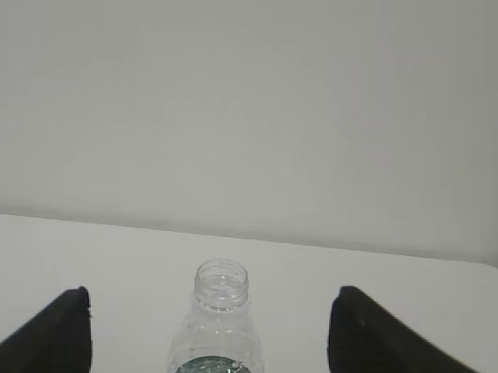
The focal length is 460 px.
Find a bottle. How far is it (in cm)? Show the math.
Position in the image: (215, 371)
Endpoints: (169, 353), (261, 353)
Apparent span = 261 − 169 = 92 px
True span ≈ 5.5 cm
Depth = focal length × true span ÷ apparent span = 460 × 5.5 ÷ 92 = 27.5 cm
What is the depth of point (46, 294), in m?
0.482
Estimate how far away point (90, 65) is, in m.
0.516
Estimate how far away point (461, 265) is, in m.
0.578
